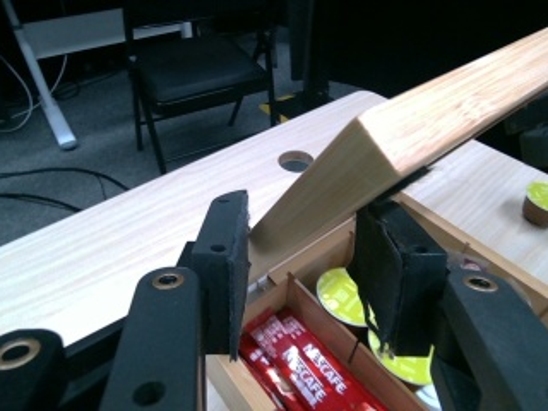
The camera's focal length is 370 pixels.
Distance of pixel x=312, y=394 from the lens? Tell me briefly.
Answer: The distance from the camera to pixel x=312, y=394 is 0.24 meters.
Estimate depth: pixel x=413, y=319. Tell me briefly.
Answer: The camera is separated from pixel x=413, y=319 by 0.08 meters.
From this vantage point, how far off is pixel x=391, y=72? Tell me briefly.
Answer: The camera is separated from pixel x=391, y=72 by 1.21 meters.
